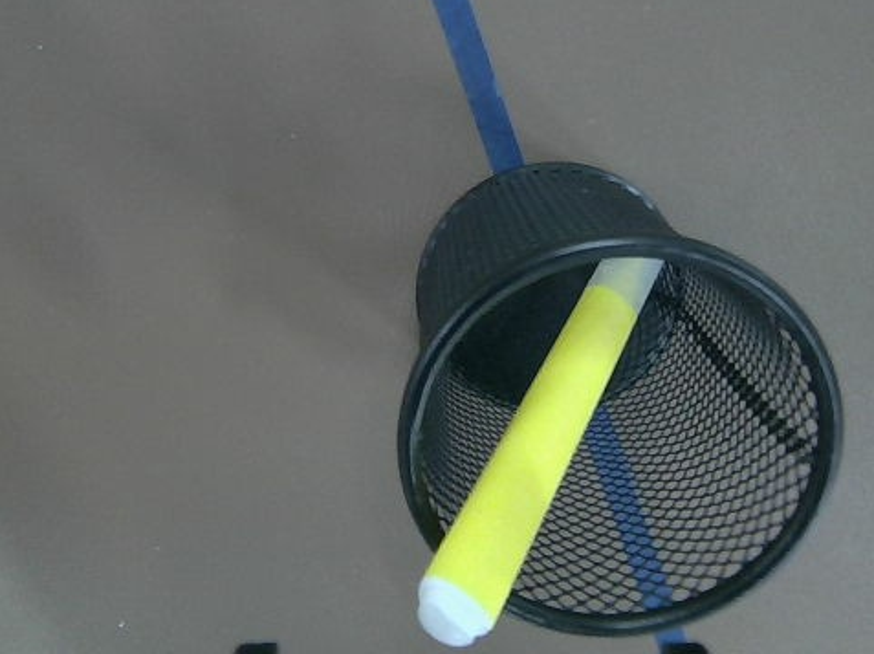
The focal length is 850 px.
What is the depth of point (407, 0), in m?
0.244
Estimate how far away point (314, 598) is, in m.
0.293
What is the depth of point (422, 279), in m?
0.259
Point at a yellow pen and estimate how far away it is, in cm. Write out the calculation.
Pixel: (545, 451)
Edge pixels: (506, 429), (570, 461)
Apparent size = sqrt((570 - 506)^2 + (461 - 429)^2) = 72 px
Real size: about 1.5 cm
Distance from the camera = focal length * real size / apparent size = 850 * 1.5 / 72 = 17.7 cm
